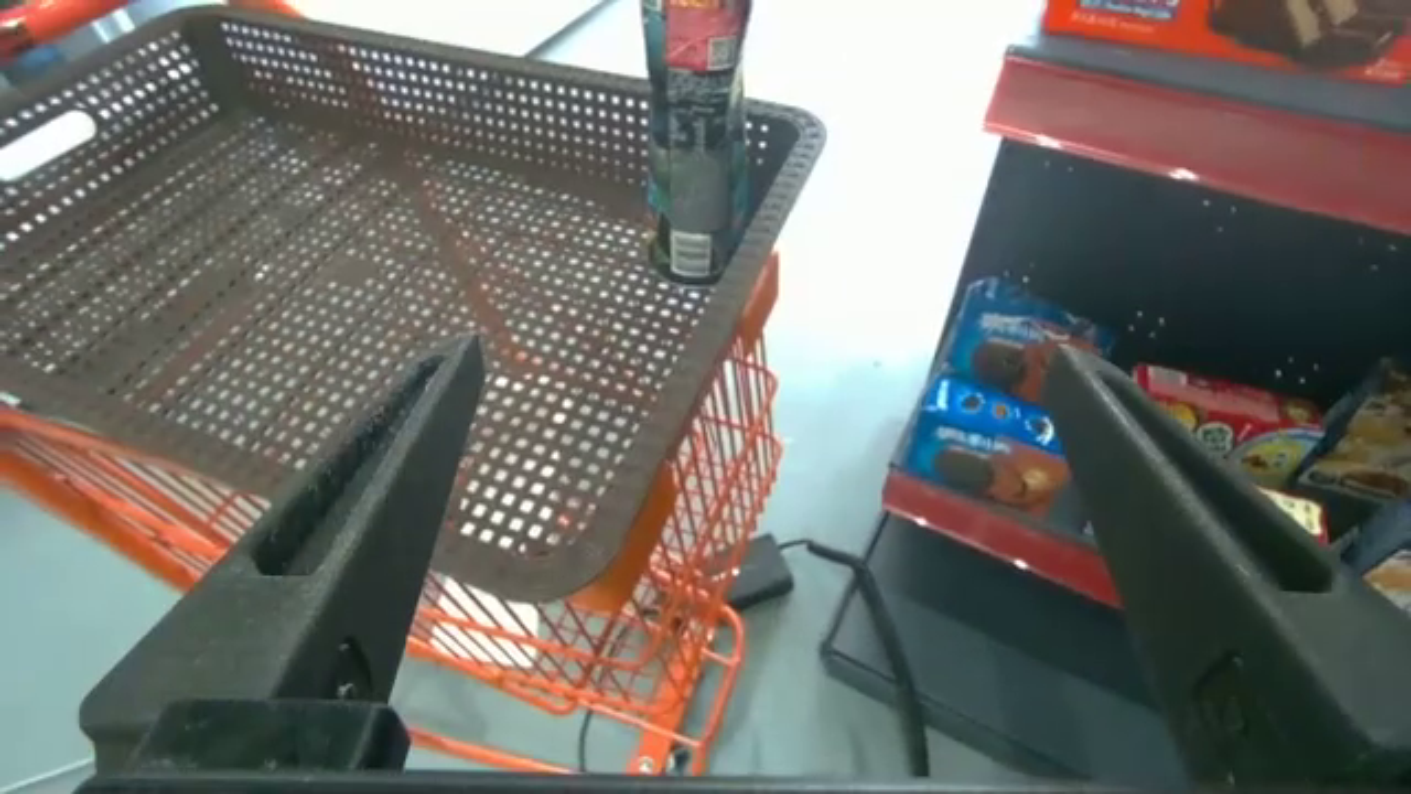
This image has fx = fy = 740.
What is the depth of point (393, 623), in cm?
9.3
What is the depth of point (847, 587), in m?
0.966
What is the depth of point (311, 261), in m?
0.475
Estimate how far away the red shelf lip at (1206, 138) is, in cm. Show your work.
Real size ≈ 4.0 cm
Endpoints: (1197, 181), (1215, 97)
Size in pixels = √((1215 - 1197)² + (181 - 97)²) = 86 px
Depth = focal length × real size / size in pixels = 740 × 4.0 / 86 = 34.4 cm
